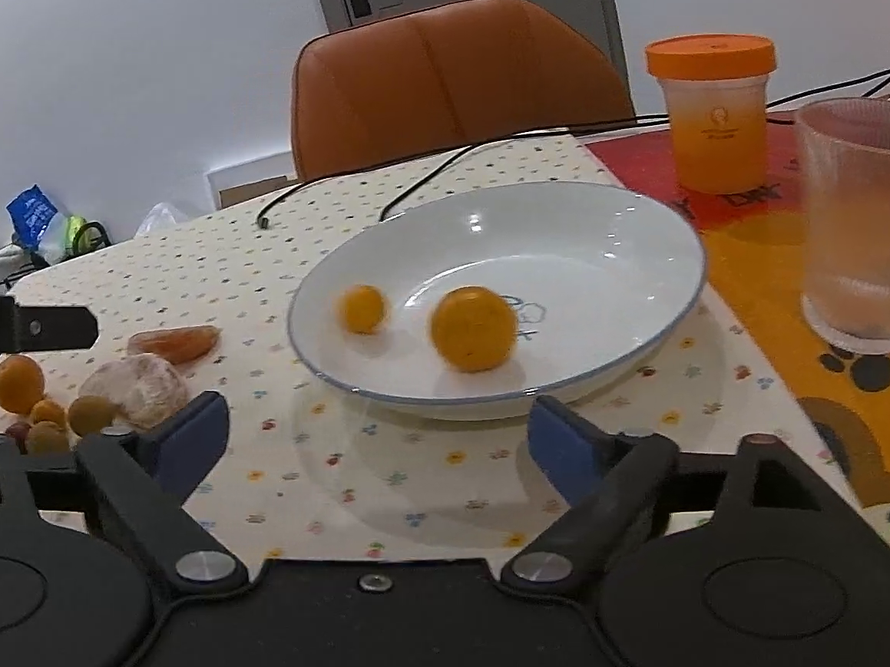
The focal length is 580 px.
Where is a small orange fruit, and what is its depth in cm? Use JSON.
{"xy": [364, 308], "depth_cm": 29.9}
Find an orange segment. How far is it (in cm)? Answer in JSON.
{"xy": [176, 343], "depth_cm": 34.3}
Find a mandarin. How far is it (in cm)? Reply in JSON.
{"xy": [18, 381], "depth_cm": 32.7}
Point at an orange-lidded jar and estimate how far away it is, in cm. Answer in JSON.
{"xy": [715, 111], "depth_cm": 33.7}
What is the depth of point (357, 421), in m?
0.258
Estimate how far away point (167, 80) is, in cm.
173.7
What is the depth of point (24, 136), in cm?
182.2
